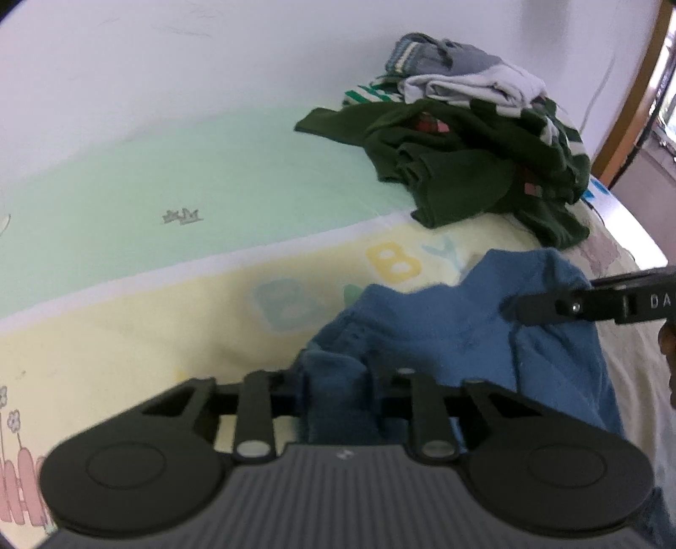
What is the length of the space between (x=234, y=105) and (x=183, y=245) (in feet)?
0.731

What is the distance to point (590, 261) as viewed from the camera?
0.931 ft

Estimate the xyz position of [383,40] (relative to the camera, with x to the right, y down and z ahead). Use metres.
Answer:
(0.049, -0.327, 0.328)

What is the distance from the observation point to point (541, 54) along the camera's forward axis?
0.426 m

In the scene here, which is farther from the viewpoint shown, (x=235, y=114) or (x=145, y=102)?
(x=235, y=114)

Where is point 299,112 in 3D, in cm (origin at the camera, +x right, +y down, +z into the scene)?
(-6.1, -21.9, 35.9)

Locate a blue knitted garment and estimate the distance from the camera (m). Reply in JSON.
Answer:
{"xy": [456, 342], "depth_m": 0.166}

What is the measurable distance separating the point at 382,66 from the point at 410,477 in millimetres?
460

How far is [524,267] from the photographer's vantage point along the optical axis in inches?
7.26

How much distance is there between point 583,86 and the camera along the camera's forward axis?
55.2cm

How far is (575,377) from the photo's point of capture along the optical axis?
0.153 m

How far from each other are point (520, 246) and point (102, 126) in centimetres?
46.7

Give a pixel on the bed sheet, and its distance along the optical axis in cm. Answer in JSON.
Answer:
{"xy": [168, 304], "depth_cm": 17.3}

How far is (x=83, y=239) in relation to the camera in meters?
0.186

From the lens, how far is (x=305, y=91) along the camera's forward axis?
35.0 centimetres

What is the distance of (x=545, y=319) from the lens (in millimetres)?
157

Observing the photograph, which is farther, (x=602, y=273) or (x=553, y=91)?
(x=553, y=91)

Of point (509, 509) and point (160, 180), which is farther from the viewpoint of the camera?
point (160, 180)

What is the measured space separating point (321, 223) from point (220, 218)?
3.13 inches
